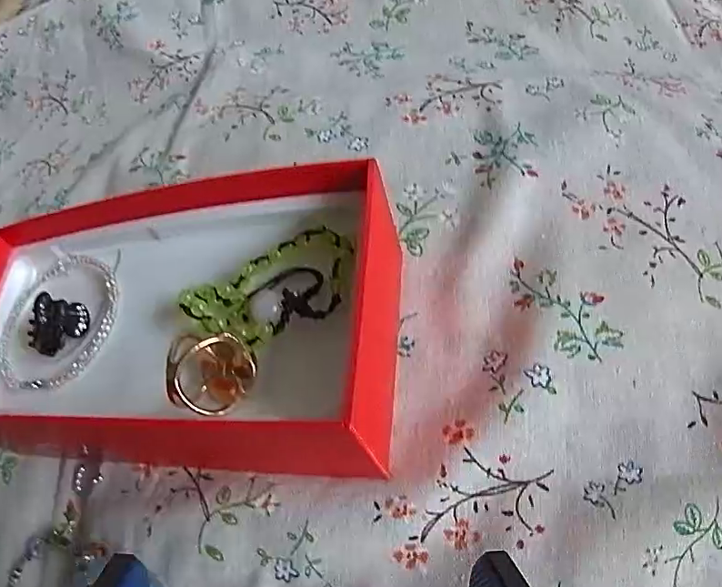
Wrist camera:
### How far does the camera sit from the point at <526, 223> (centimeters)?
22.9

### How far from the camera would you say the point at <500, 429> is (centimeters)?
18.3

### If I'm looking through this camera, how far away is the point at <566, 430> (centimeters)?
18.1

